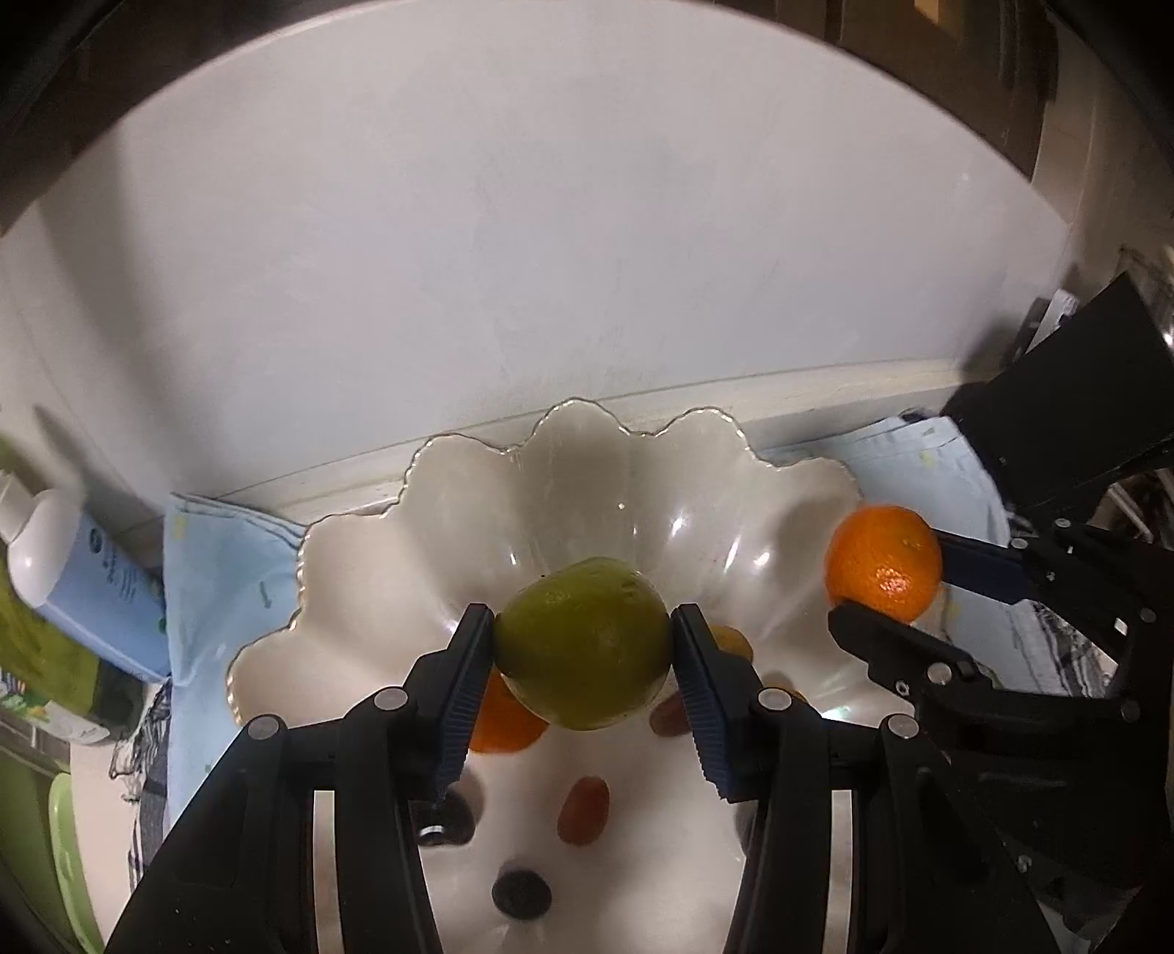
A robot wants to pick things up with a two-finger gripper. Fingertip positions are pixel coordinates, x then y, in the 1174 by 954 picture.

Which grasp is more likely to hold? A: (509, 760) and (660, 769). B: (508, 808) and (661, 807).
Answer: B

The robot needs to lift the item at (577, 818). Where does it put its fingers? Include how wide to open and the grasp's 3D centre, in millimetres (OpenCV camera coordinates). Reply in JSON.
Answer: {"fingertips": [[533, 809], [636, 811]], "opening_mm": 41, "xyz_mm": [1, 122, 145]}

